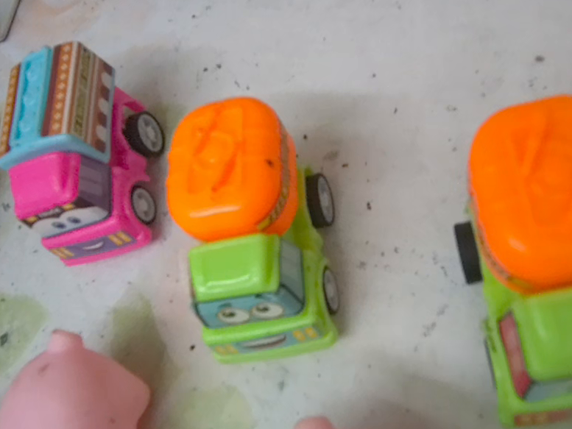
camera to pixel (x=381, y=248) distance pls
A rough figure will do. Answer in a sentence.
It's roughly 12cm from the lens.
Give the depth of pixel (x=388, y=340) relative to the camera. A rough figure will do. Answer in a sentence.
It's roughly 11cm from the lens.
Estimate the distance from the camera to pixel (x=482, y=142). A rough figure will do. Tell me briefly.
Looks like 8cm.
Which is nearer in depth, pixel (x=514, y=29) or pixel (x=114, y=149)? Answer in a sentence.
It's pixel (x=514, y=29).
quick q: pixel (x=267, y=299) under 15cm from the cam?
yes
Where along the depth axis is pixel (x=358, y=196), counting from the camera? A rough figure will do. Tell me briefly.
13cm, roughly.
